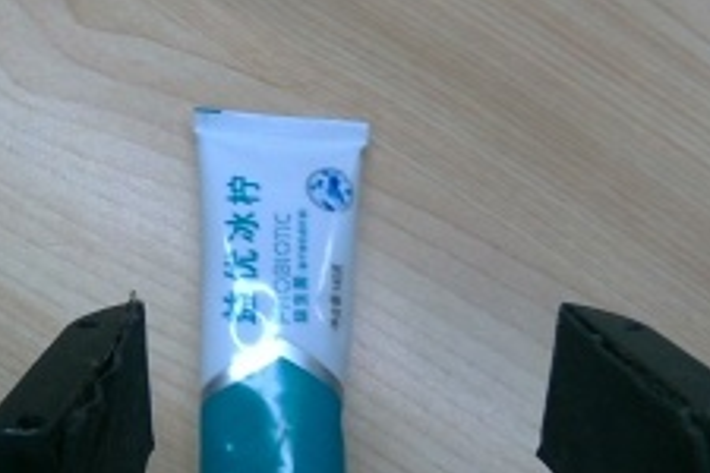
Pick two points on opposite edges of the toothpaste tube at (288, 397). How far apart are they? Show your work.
True size ≈ 3.2 cm
Edge pixels: (203, 397), (339, 397)
Apparent size = 339 - 203 = 136 px
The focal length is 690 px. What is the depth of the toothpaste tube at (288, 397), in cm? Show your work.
Distance = focal length * true size / apparent size = 690 * 3.2 / 136 = 16.2 cm
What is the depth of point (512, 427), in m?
0.18
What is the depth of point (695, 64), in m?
0.20
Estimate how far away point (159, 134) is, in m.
0.19
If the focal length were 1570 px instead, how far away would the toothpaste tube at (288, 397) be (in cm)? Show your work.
Distance = focal length * true size / apparent size = 1570 * 3.2 / 136 = 36.9 cm
